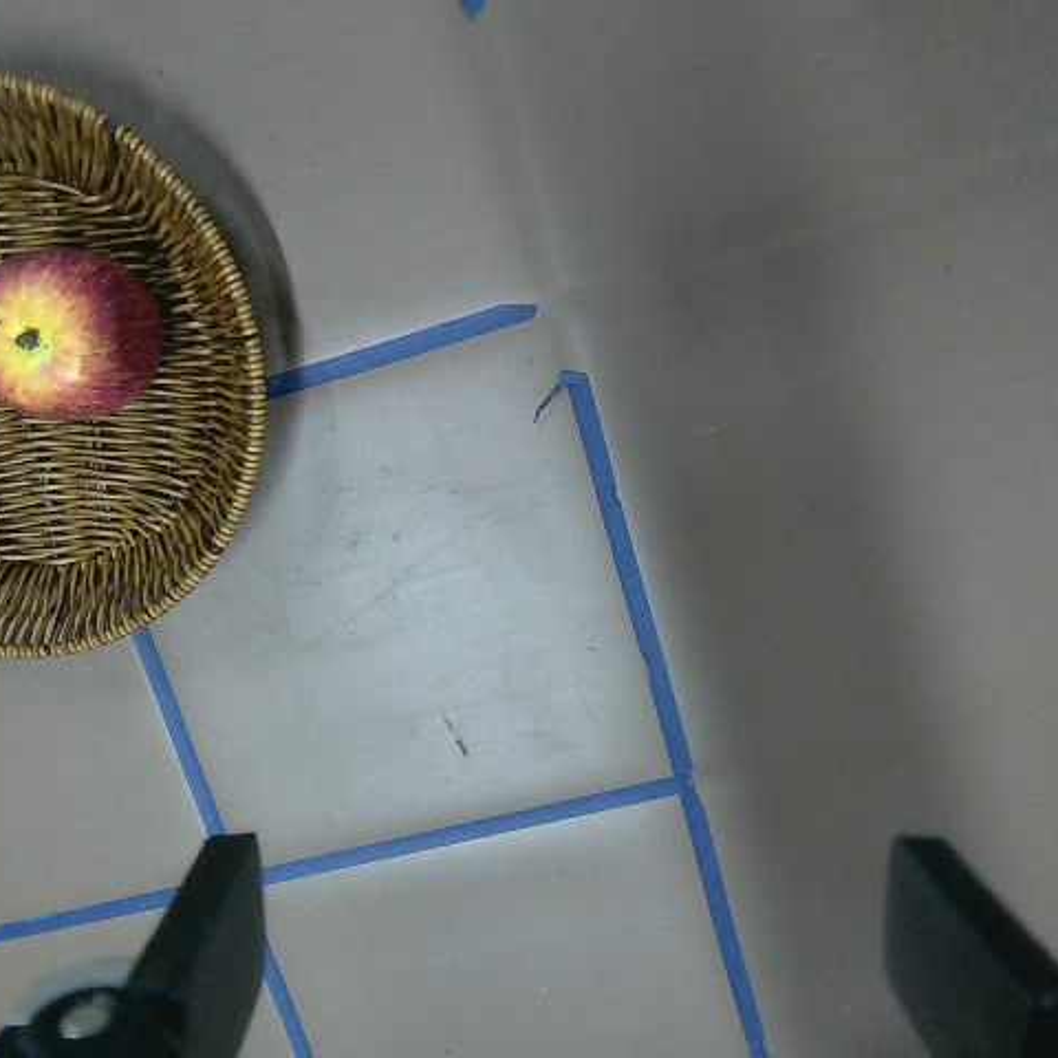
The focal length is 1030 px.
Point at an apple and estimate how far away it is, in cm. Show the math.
Position in the image: (69, 320)
Opposite edges: (69, 247), (69, 417)
Span in pixels = 417 - 247 = 170 px
Real span: about 6.7 cm
Depth = focal length * real span / span in pixels = 1030 * 6.7 / 170 = 40.6 cm
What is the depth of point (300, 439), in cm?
46.9
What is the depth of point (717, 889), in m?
0.507
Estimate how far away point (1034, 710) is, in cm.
46.9
